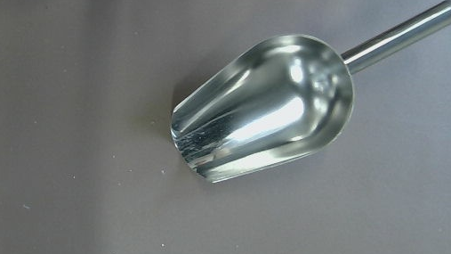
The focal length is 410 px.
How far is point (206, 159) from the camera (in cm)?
34.3
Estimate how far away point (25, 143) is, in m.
0.346
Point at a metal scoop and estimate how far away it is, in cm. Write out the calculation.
Position in the image: (279, 103)
Opposite edges: (290, 34), (346, 121)
Size in the image = √((346 − 290)² + (121 − 34)²) = 103 px
True size ≈ 8.1 cm
Depth = focal length × true size / size in the image = 410 × 8.1 / 103 = 32.2 cm
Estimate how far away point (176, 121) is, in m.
0.339
